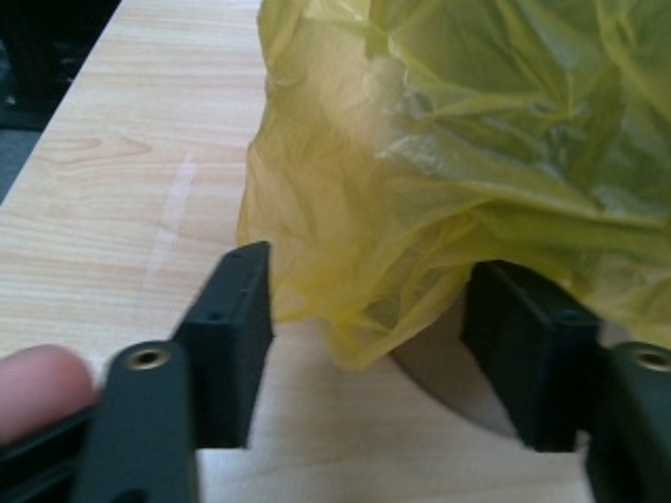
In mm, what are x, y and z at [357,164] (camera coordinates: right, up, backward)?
(4, 17, -91)

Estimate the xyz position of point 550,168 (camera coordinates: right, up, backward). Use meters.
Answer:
(0.039, 0.015, -0.082)

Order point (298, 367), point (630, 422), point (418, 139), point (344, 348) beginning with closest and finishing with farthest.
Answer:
point (630, 422)
point (418, 139)
point (344, 348)
point (298, 367)

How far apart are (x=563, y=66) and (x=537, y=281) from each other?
1.50 inches

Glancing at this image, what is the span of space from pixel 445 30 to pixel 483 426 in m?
0.136

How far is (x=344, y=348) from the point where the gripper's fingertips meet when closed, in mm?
21

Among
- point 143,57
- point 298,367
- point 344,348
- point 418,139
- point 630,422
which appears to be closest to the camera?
point 630,422

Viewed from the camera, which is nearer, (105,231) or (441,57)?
(441,57)

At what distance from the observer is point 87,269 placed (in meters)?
0.184

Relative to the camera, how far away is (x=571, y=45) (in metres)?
0.075

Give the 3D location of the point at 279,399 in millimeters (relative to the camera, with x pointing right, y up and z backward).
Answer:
(-20, -53, -161)

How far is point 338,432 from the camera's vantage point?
6.16 inches

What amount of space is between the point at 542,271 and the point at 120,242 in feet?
0.554

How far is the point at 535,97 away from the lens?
79mm

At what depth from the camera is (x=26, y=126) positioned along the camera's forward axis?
1104mm

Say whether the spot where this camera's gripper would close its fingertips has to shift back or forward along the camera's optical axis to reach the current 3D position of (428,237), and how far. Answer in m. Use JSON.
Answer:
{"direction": "back", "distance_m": 0.022}

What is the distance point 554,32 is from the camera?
2.95 inches

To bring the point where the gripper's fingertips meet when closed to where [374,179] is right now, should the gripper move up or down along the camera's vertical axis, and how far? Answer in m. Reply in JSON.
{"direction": "up", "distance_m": 0.020}

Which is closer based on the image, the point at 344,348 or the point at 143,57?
the point at 344,348

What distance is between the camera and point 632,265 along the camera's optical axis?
3.45 inches

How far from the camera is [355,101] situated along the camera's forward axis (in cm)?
9.0

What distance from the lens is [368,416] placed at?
0.161 metres

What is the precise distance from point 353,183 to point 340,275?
0.075ft

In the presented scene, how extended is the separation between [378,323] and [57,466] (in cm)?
6.9

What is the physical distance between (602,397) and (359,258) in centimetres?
4.9

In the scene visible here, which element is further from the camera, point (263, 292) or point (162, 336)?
point (162, 336)

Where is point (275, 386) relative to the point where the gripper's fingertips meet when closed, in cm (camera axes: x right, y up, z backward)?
(-3.0, -4.2, -5.1)
